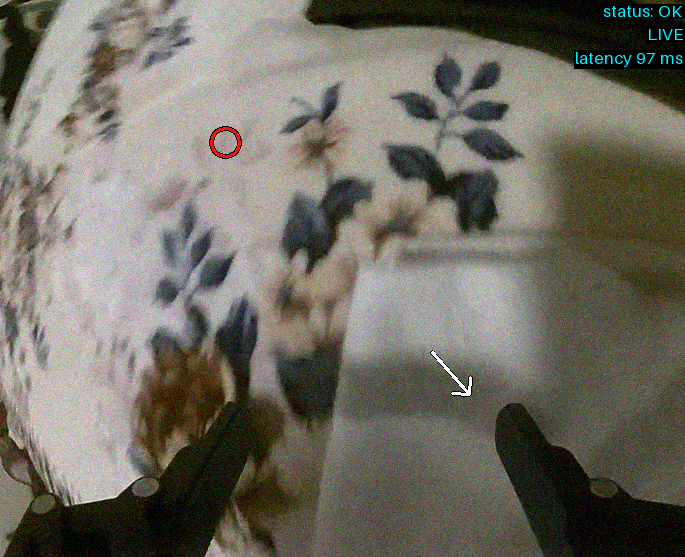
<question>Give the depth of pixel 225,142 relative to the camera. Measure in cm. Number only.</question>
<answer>21.9</answer>
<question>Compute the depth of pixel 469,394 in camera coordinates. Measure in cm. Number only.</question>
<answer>15.7</answer>
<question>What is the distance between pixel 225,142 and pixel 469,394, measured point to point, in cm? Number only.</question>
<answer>19.5</answer>
